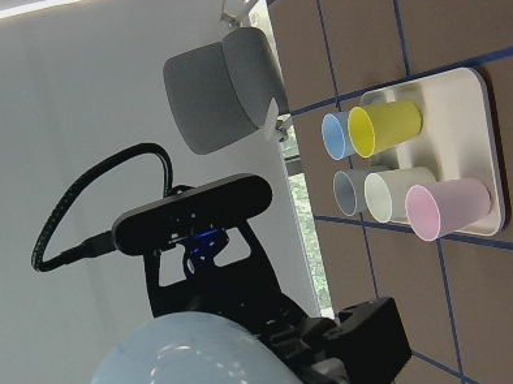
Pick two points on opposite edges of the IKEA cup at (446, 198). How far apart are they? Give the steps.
Physical size ~ 6.7 cm
Endpoints: (444, 181), (452, 231)
Size in pixels = sqrt((452 - 444)**2 + (231 - 181)**2) = 51 px
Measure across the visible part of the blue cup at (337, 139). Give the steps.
Physical size ~ 7.1 cm
Endpoints: (333, 114), (341, 158)
Size in pixels = sqrt((341 - 333)**2 + (158 - 114)**2) = 45 px
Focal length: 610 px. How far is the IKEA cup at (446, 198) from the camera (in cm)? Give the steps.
Distance = focal length * physical size / size in pixels = 610 * 6.7 / 51 = 80.1 cm
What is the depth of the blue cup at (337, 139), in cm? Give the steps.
Distance = focal length * physical size / size in pixels = 610 * 7.1 / 45 = 96.2 cm
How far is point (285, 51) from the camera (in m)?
1.28
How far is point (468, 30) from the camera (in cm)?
74.3
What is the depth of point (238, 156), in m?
2.38
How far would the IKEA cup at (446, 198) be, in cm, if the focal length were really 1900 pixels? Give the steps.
Distance = focal length * physical size / size in pixels = 1900 * 6.7 / 51 = 249.6 cm
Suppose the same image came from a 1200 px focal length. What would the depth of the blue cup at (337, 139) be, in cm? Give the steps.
Distance = focal length * physical size / size in pixels = 1200 * 7.1 / 45 = 189.3 cm
